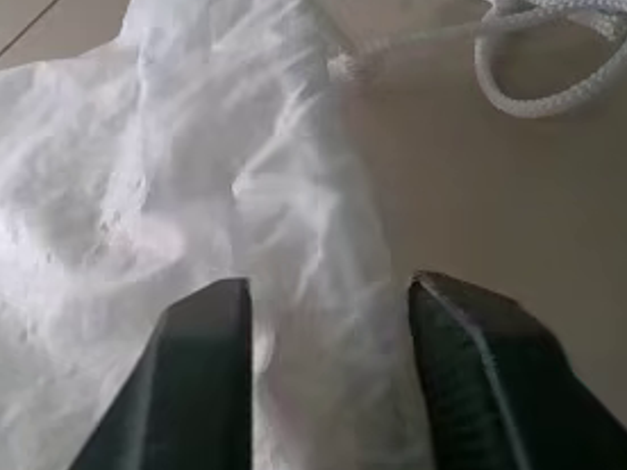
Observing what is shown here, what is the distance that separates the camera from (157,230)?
129mm

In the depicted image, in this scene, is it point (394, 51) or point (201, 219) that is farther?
point (394, 51)

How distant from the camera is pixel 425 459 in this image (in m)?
0.082

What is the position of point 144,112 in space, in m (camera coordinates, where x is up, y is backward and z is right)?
(0.021, -0.150, -0.028)

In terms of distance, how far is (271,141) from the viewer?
129 mm

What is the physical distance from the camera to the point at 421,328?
0.090 m

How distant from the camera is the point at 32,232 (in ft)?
0.475

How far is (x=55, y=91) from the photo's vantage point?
169 millimetres

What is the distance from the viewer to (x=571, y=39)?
15.6cm

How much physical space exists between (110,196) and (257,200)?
3.5cm

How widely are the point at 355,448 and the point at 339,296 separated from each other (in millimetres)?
20

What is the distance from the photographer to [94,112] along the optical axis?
163mm

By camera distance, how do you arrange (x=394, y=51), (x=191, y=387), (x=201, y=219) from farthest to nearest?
(x=394, y=51), (x=201, y=219), (x=191, y=387)

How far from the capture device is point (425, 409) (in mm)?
86

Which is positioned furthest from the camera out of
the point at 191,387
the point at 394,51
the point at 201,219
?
the point at 394,51

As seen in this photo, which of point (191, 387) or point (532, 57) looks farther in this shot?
point (532, 57)

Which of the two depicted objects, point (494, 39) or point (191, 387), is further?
point (494, 39)

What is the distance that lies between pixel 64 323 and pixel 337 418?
0.055 m

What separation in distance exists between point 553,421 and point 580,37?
0.336 feet

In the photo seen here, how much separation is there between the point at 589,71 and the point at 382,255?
2.49 inches

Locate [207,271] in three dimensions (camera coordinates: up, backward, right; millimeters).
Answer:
(-5, -116, -14)

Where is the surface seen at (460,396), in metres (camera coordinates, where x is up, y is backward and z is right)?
(-0.014, -0.077, 0.012)
